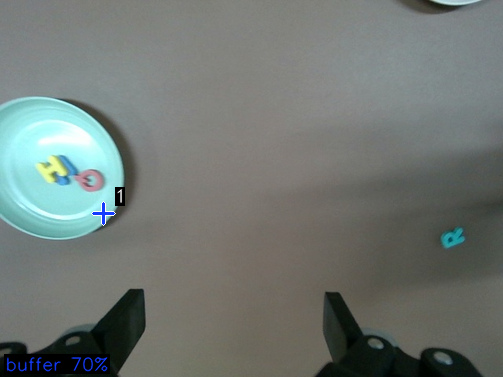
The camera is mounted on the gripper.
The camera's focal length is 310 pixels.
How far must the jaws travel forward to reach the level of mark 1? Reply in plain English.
The fingertips would draw even with mark 1 after a forward move of 27.8 cm.
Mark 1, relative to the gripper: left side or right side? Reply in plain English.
To bring the tool in line with mark 1, nudge it left.
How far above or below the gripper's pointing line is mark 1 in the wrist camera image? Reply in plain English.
Looking through the wrist camera, the vertical separation between the gripper's forward line and mark 1 is 0.7 cm up.
